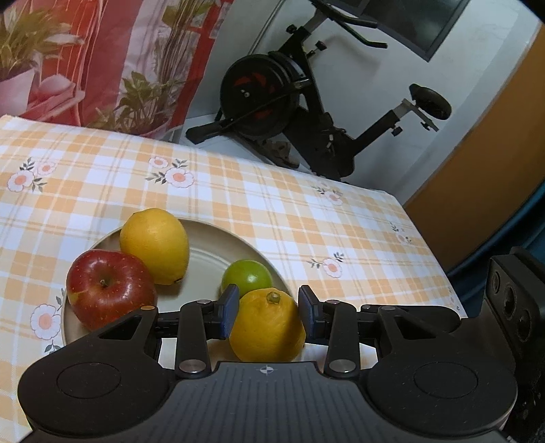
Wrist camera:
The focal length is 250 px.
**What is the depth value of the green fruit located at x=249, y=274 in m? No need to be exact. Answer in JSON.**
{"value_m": 0.20}

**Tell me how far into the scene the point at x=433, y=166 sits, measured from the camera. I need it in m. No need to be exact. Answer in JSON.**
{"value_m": 1.15}

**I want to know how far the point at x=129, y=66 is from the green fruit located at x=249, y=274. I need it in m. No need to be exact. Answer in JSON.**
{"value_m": 0.63}

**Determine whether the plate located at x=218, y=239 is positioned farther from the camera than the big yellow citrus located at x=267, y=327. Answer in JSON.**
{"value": true}

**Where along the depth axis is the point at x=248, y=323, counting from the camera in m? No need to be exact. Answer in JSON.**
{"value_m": 0.14}

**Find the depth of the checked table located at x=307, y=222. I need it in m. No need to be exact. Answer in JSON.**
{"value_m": 0.36}

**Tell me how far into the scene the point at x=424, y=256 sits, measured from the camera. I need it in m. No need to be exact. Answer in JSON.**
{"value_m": 0.47}

